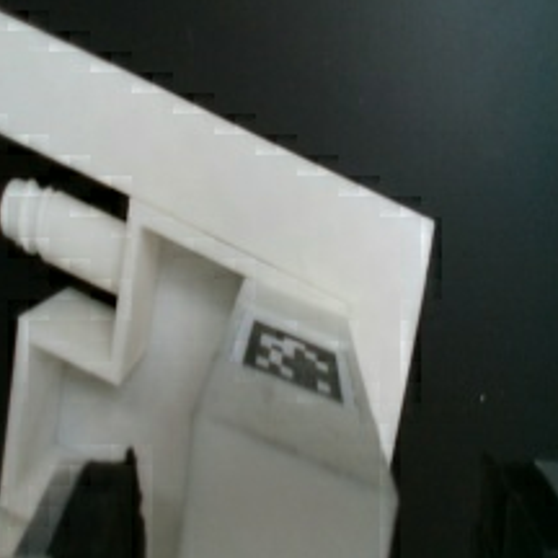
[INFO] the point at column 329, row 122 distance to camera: 152 mm
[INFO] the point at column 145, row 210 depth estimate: 128 mm
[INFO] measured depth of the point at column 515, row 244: 154 mm
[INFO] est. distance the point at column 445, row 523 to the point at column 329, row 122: 101 mm
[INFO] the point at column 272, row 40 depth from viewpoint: 150 mm
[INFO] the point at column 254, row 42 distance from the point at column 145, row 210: 54 mm
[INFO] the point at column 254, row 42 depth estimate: 151 mm
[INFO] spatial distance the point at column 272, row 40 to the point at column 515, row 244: 101 mm
